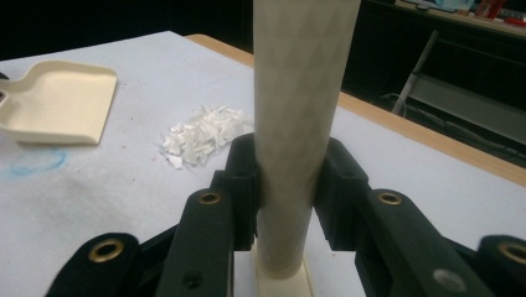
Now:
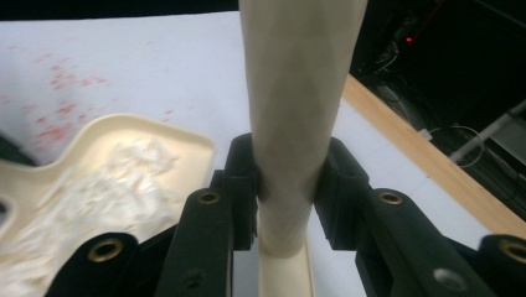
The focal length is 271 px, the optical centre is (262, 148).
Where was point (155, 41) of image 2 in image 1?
[108, 57]
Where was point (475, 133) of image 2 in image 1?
[397, 95]
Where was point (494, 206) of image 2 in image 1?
[350, 100]
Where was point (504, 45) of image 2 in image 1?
[391, 24]
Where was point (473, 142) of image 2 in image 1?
[399, 103]
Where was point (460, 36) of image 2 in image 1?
[361, 26]
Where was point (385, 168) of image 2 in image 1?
hidden
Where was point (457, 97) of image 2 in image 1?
[376, 73]
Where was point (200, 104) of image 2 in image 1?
[144, 80]
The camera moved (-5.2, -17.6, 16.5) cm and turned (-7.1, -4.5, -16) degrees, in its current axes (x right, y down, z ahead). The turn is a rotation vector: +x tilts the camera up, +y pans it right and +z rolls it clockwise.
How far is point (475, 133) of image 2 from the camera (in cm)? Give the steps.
Same point in image 1: (397, 95)
Lens distortion: small
With the camera's turn undone = (397, 95) rotated by (7.1, 4.5, 16) degrees = (443, 102)
Parallax in x = 443 − 475 = -32 px
Pixels from centre = 443 − 262 = 181 px
Depth = (focal length × move right − pixels from centre × move ahead) ÷ parallax = (271 × (-5.2) − 181 × 16.5) ÷ (-32) = (-1409.2 − 2986.5) ÷ (-32) = -4395.7 ÷ (-32) = 137.4 cm
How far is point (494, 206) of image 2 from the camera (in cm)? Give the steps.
Same point in image 1: (350, 100)
Lens distortion: small
With the camera's turn undone = (350, 100) rotated by (7.1, 4.5, 16) degrees = (392, 94)
Parallax in y = 94 − 206 = -112 px
Pixels from centre = 94 − 148 = -54 px
Depth = (focal length × move down − pixels from centre × move ahead) ÷ parallax = (271 × (-17.6) − (-54) × 16.5) ÷ (-112) = (-4769.6 − (-891)) ÷ (-112) = -3878.6 ÷ (-112) = 34.6 cm
